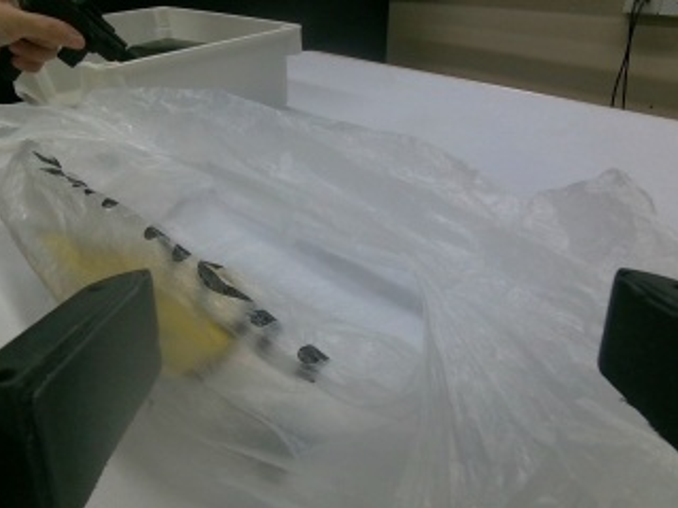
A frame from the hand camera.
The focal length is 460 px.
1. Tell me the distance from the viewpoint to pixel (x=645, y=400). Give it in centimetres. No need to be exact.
About 8 centimetres
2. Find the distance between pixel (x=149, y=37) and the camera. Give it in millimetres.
About 601 millimetres
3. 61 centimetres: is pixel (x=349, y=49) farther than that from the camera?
Yes
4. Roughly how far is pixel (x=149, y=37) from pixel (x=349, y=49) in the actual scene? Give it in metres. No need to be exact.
About 0.89 metres
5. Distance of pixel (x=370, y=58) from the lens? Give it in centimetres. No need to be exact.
About 145 centimetres
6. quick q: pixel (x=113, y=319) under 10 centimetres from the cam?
Yes
